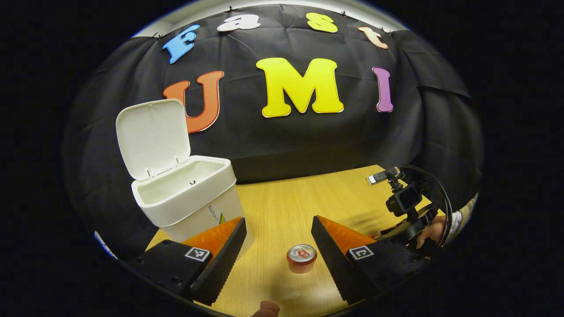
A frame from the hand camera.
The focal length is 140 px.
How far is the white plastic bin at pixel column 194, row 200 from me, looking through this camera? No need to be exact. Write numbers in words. Seventeen centimetres
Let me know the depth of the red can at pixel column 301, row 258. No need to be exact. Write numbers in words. Twenty centimetres
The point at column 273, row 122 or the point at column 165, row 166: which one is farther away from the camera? The point at column 273, row 122
